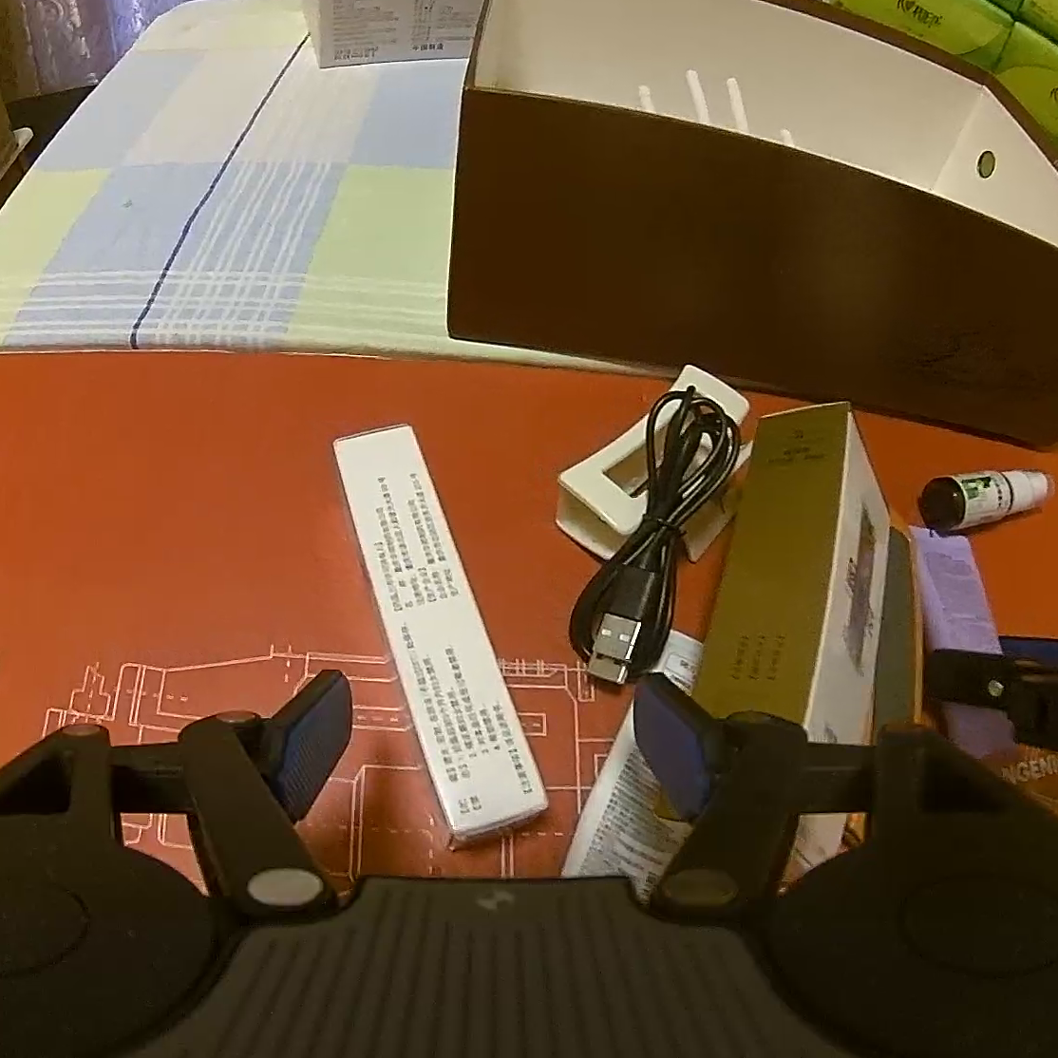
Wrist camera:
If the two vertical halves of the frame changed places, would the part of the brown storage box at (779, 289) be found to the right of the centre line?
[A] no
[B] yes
A
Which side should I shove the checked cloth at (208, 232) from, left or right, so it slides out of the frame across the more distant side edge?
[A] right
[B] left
B
